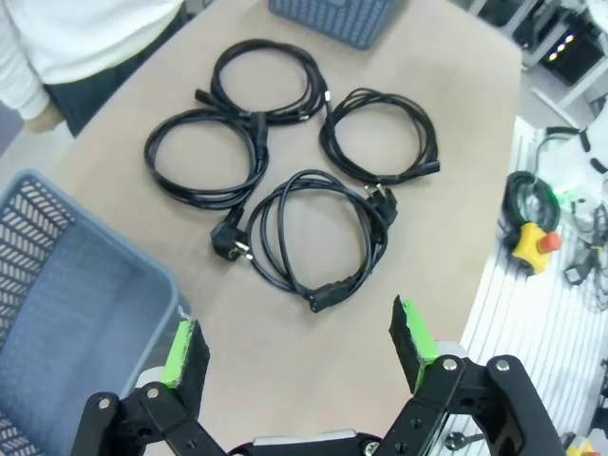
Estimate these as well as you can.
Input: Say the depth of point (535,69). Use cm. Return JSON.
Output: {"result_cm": 201.5}
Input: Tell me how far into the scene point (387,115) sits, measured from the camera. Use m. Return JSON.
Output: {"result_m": 0.492}
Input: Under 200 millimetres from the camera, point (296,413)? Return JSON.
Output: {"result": false}
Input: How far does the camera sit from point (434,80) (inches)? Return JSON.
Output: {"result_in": 21.1}
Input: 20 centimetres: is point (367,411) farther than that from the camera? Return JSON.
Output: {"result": true}
